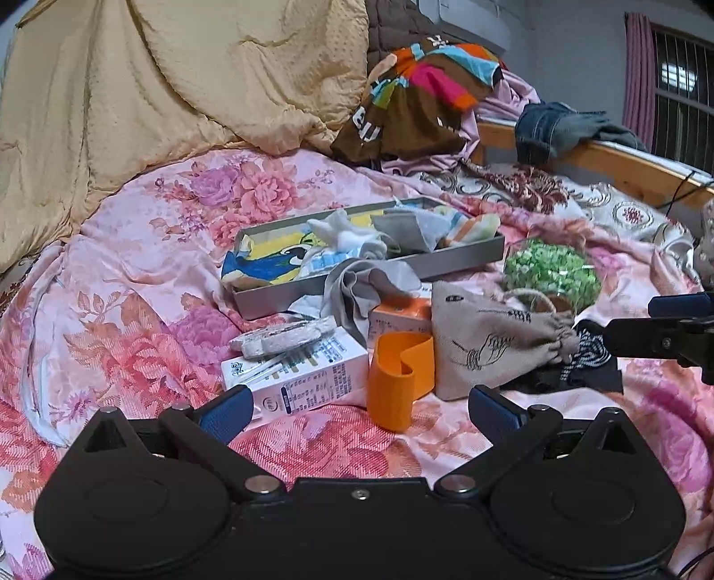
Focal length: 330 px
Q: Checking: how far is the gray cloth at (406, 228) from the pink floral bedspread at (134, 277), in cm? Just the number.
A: 38.8
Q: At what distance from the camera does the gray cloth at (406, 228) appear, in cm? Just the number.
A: 37.7
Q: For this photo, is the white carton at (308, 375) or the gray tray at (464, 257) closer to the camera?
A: white carton
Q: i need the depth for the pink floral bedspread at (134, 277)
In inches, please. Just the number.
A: 16.0
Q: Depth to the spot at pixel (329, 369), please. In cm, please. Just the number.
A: 24.7
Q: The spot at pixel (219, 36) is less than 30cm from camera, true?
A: No
